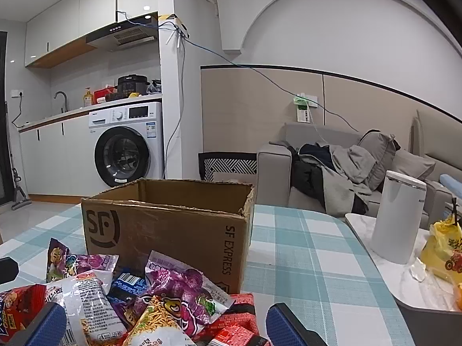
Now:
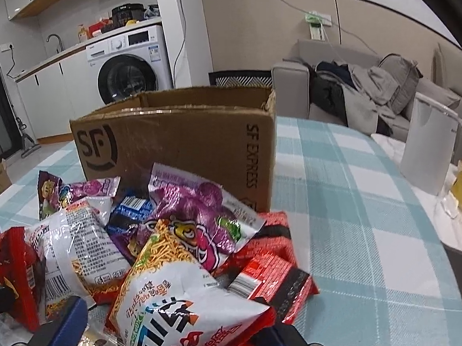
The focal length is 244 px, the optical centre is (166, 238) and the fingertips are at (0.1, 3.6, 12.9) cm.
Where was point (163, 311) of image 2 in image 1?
out of view
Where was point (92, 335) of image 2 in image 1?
out of view
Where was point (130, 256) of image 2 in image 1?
[126, 321]
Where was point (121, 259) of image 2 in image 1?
[119, 323]
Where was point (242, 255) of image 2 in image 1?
[215, 326]
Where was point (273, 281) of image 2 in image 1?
[238, 345]
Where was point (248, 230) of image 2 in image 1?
[220, 307]
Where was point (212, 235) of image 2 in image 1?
[192, 310]
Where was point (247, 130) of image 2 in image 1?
[226, 230]
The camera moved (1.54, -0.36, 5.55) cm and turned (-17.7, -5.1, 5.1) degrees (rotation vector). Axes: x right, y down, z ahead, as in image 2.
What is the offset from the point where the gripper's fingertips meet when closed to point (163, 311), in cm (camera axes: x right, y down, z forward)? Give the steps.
Same point in image 1: out of view, so can't triangulate
Depth ≈ 10.9 cm
Right of the camera = (x - centre x) × depth / focal length = (163 - 166) × 10.9 / 244 = -0.1 cm
Down from the camera = (y - centre y) × depth / focal length = (311 - 238) × 10.9 / 244 = 3.3 cm
Offset = (right, down, depth) - fingertips = (-0.1, 3.3, 10.9) - (0.1, 3.6, 12.9) = (-0.2, -0.3, -2.0) cm
If I closed now, would that point be between the fingertips? yes
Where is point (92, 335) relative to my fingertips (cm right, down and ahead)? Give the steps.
Same point in image 1: out of view, so can't triangulate
Depth ≈ 16.3 cm
Right of the camera ≈ -5.4 cm
Down from the camera ≈ 7.1 cm
Offset = (right, down, depth) - fingertips = (-5.4, 7.1, 16.3) - (0.1, 3.6, 12.9) = (-5.5, 3.5, 3.4) cm
If I closed now, would that point be between the fingertips? no
